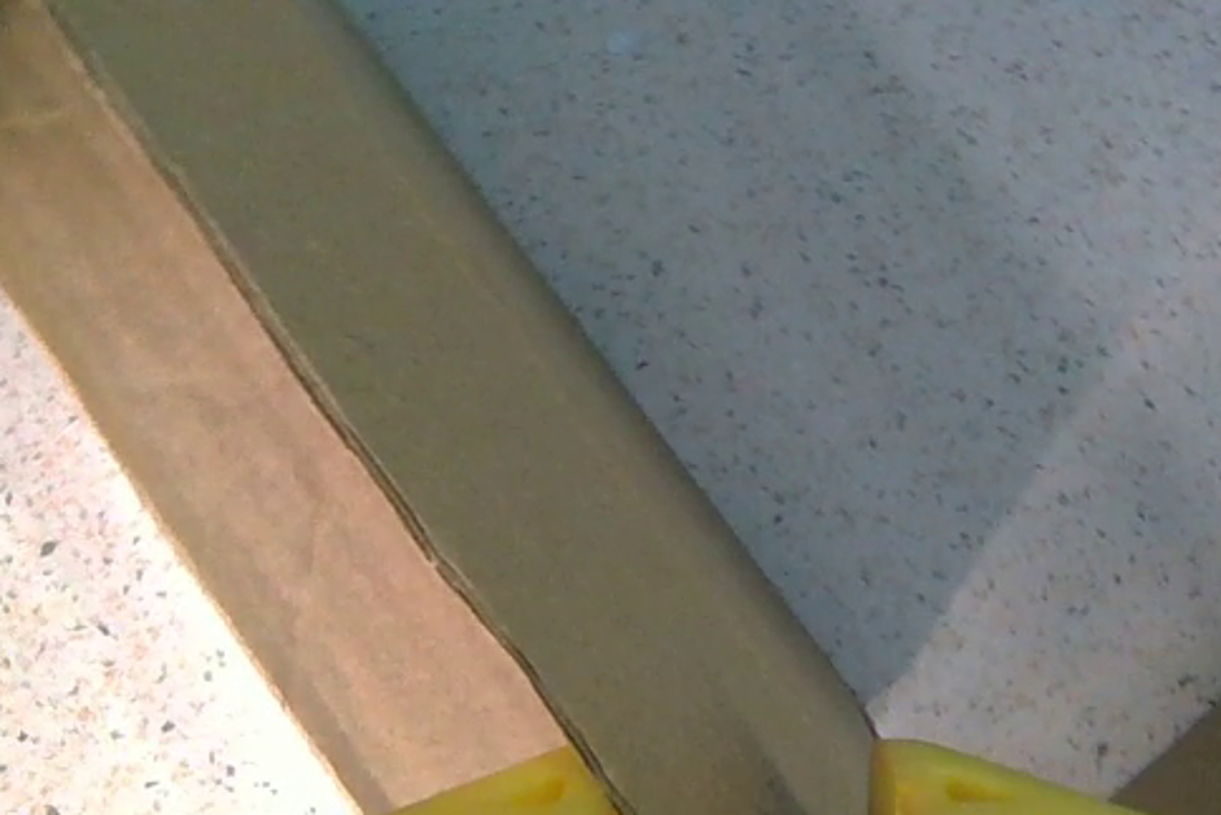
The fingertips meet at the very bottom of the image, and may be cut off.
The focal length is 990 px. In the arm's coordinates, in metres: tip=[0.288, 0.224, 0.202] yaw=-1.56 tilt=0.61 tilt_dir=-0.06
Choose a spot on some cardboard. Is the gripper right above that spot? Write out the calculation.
Cardboard: at (175, 87)
Where the gripper would land: (717, 643)
Offset right in the image ≈ -0.058 m
Offset up in the image ≈ 0.071 m
Image right, in the arm's axes = (cos(yaw), sin(yaw)) = (cos(-1.56), sin(-1.56)) = (0.011, -1.000)
Image up, in the arm's axes = (-sin(yaw), cos(yaw)) = (1.000, 0.011)
Move = offset right × image right + offset up × image up = -0.058 × (0.011, -1.000) + 0.071 × (1.000, 0.011) = (0.070, 0.059) m
New position = tip + move = (0.288, 0.224) + (0.070, 0.059) = (0.358, 0.283) m
Length of the move = √(0.070² + 0.059²) = 0.092 m
Lined up (within 0.02 m)? 0.092 ≥ 0.02, so no
